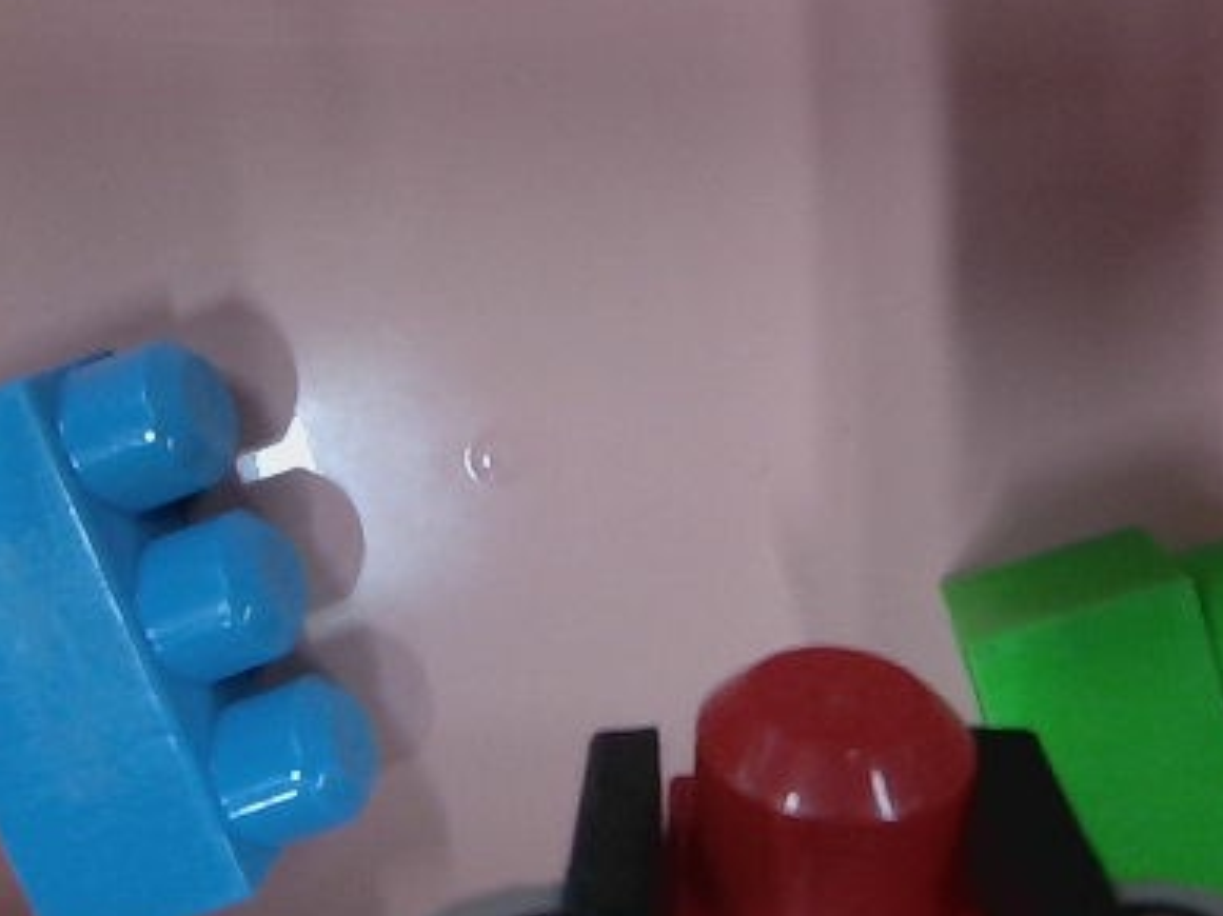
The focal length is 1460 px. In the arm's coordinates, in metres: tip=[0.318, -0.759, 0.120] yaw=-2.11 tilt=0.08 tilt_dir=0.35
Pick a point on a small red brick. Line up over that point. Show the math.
Small red brick: pixel (832, 800)
Going straight down, the gripper lands at: (816, 829)
Error right in the picture ≈ 0.001 m
Error up in the picture ≈ 0.017 m
Picture right, in the arm's axes = (cos(yaw), sin(yaw)) = (cos(-2.11), sin(-2.11)) = (-0.513, -0.858)
Picture up, in the arm's axes = (-sin(yaw), cos(yaw)) = (0.858, -0.513)
Move = error right * picture right + error up * picture up = 0.001 * (-0.513, -0.858) + 0.017 * (0.858, -0.513) = (0.014, -0.010) m
Goal = tip + move = (0.318, -0.759) + (0.014, -0.010) = (0.332, -0.769) m
Length of the move = sqrt(0.014^2 + (-0.010)^2) = 0.017 m
Lined up before the move (within 0.02 m)? 0.017 < 0.02, so yes
